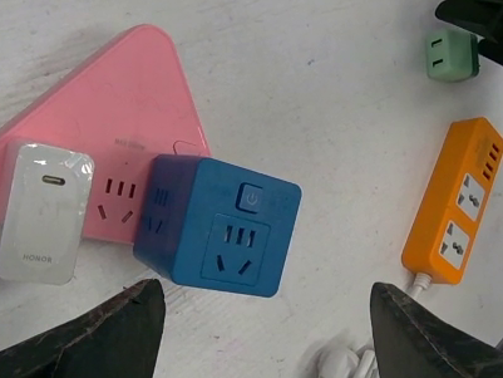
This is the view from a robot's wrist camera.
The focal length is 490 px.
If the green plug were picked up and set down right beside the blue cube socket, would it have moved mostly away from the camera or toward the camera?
toward the camera
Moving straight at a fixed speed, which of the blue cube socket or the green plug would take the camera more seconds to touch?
the green plug
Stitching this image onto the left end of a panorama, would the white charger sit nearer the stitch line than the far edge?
no
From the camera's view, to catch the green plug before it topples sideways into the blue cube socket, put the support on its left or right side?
left
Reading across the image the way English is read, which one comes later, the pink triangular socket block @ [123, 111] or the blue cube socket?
the blue cube socket
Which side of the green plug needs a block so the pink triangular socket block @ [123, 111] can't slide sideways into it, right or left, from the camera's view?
left
